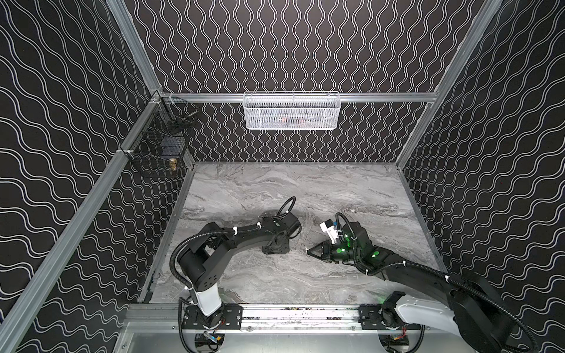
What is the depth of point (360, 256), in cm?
65.7
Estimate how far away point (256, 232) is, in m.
0.59
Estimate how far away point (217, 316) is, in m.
0.65
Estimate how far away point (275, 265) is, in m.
0.87
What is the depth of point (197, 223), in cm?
99.1
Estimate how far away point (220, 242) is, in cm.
51.4
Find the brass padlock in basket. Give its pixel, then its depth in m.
(172, 161), 0.822 m
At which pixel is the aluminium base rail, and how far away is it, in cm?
(280, 317), 77.1 cm
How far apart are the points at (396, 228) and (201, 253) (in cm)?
83.8
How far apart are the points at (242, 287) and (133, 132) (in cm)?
68.6
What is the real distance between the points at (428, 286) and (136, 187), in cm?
95.2
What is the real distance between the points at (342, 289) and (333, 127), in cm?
64.7
